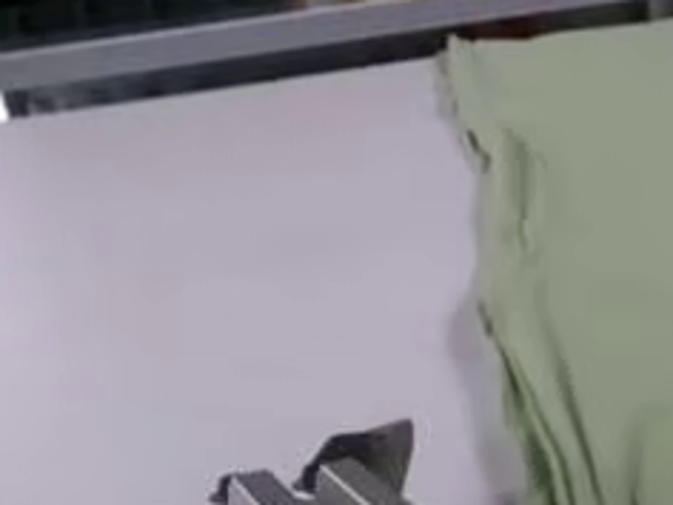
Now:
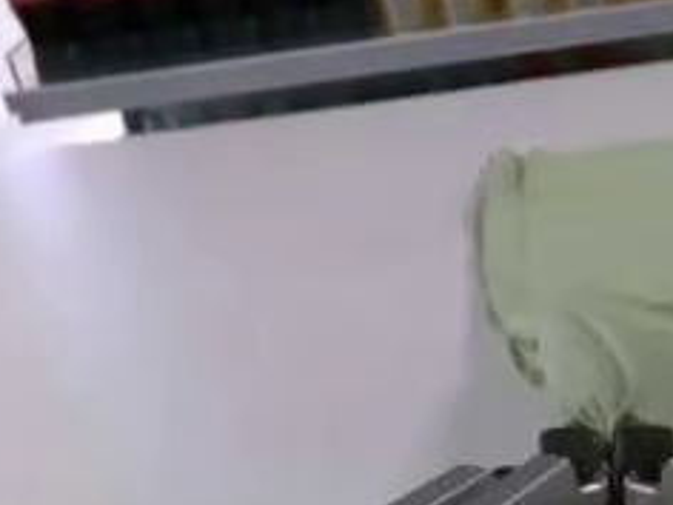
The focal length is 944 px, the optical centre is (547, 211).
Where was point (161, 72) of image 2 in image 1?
[42, 50]
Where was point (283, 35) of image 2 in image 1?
[183, 7]
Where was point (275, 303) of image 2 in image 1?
[182, 328]
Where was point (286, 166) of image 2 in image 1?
[191, 156]
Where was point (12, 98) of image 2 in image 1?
out of view
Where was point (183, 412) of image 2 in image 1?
[64, 482]
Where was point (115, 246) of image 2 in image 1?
out of view
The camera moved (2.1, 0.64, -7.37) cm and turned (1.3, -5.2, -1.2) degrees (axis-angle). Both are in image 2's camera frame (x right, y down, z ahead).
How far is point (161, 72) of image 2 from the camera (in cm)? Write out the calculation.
Match in image 1: (42, 50)
Lens distortion: small
With the camera's turn undone = (42, 50) rotated by (-1.3, 5.2, 1.2) degrees = (152, 69)
Parallax in x = 152 - 161 = -9 px, too small to triangulate
Estimated depth ≈ 110.4 cm
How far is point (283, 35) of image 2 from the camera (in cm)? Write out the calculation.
Match in image 1: (183, 7)
Lens distortion: small
With the camera's turn undone = (183, 7) rotated by (-1.3, 5.2, 1.2) degrees = (284, 29)
Parallax in y = 29 - 35 = -6 px, too small to triangulate
Estimated depth ≈ 112.1 cm
